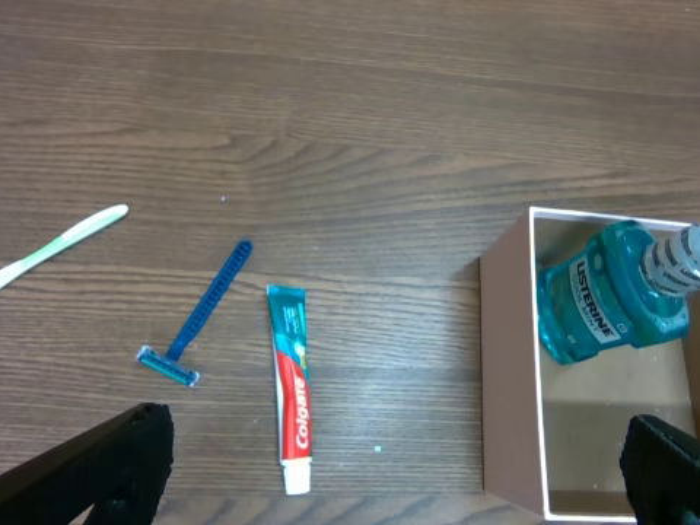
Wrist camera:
Comparing the spot at pixel [467, 477] and the spot at pixel [486, 247], the more distant object is the spot at pixel [486, 247].
Comparing the spot at pixel [290, 395] and the spot at pixel [413, 199], the more distant object is the spot at pixel [413, 199].
The depth of the spot at pixel [244, 484] is 33 centimetres.
Along the camera's viewing axis, the spot at pixel [136, 358] is 35 centimetres out.
